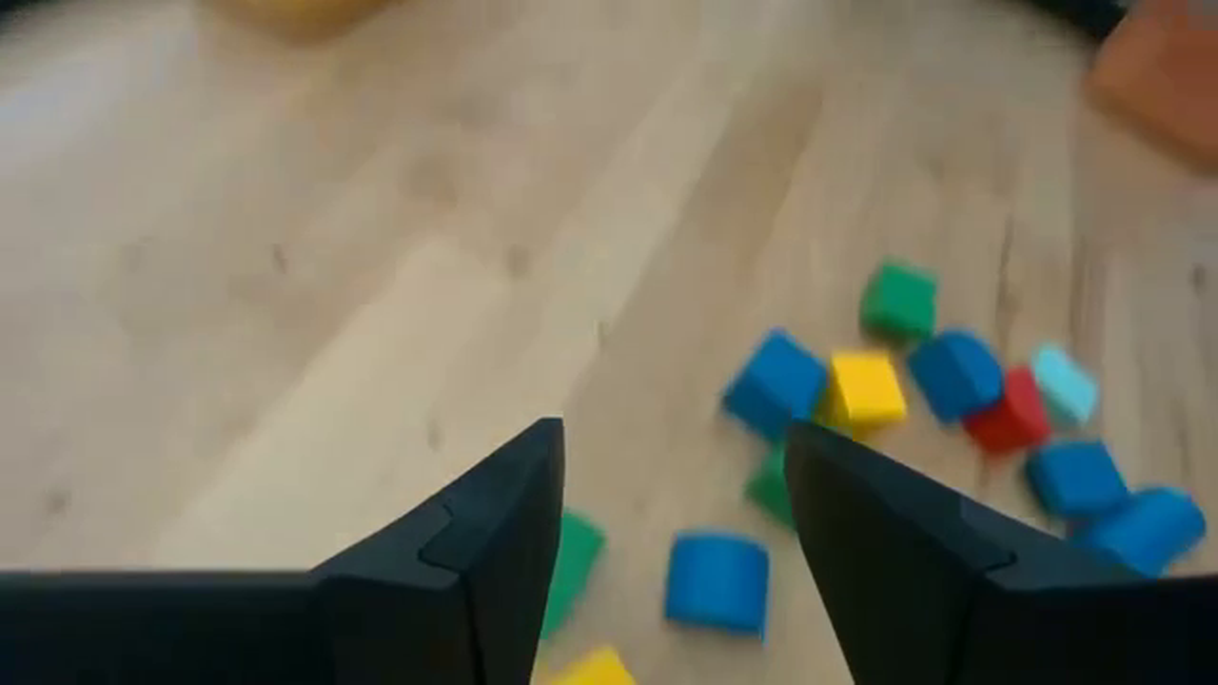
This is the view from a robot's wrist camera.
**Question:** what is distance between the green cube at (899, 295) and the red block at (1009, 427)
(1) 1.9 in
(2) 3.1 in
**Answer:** 2

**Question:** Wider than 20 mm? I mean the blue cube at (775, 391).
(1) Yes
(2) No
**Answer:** 1

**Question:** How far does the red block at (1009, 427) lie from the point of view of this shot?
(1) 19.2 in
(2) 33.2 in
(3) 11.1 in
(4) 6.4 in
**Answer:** 3

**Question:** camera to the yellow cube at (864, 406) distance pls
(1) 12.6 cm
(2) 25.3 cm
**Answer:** 2

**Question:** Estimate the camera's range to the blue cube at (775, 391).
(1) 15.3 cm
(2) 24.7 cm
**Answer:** 2

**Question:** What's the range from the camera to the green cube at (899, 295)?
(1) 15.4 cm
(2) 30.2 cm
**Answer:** 2

